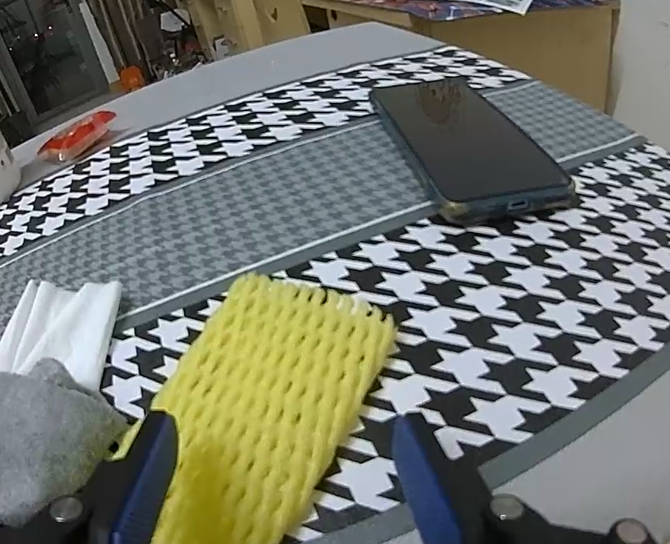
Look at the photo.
pixel of the red packet = column 77, row 136
pixel of the dark phone = column 469, row 154
folded white tissue (x, y) = column 64, row 328
the point at column 388, row 491 depth estimate = 4.9 inches.
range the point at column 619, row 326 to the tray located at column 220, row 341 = No tray in this image.
camera-to-point at column 75, row 5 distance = 110.2 inches.
